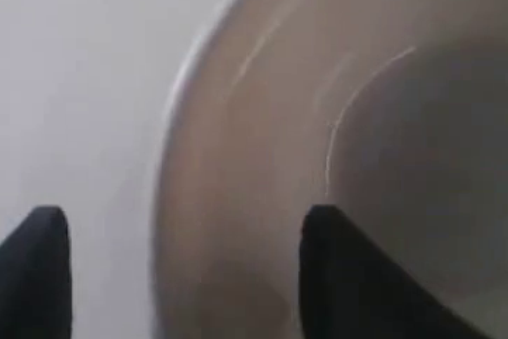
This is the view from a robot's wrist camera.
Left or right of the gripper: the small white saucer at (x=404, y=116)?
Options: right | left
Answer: right
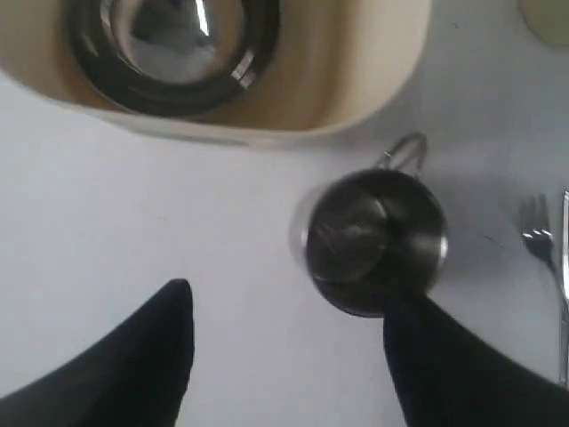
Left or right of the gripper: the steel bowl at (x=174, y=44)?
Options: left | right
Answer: left
